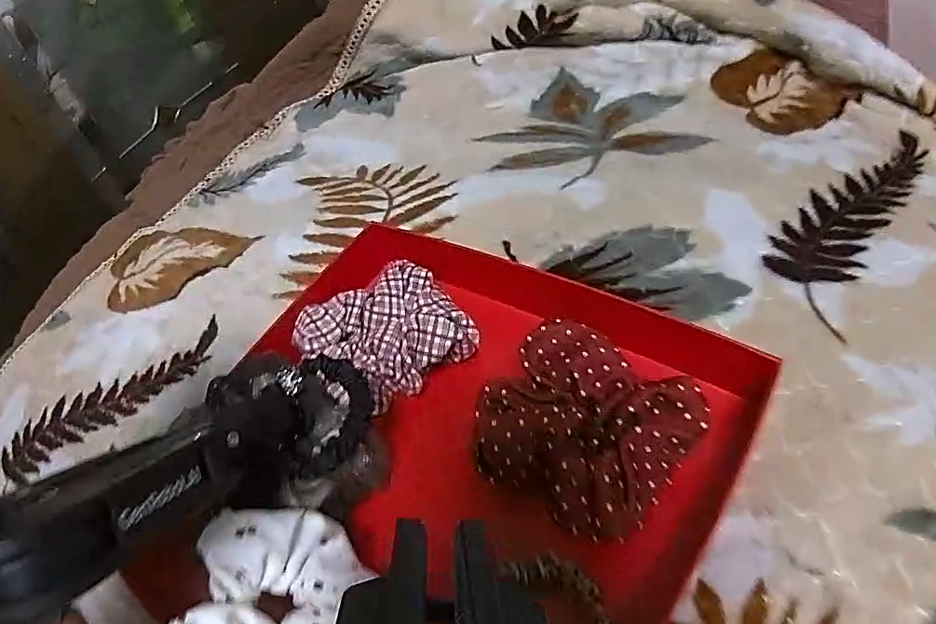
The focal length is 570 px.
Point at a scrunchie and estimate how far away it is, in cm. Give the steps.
Position in the image: (587, 434)
Edges: (539, 492), (625, 361)
Apparent size = √((625 − 539)² + (492 − 361)²) = 157 px
True size ≈ 6.5 cm
Depth = focal length × true size / apparent size = 570 × 6.5 / 157 = 23.6 cm
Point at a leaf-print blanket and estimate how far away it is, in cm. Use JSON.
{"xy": [716, 153], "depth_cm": 33.6}
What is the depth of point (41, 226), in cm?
73.1
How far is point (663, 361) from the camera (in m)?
0.251
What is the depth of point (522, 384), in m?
0.243
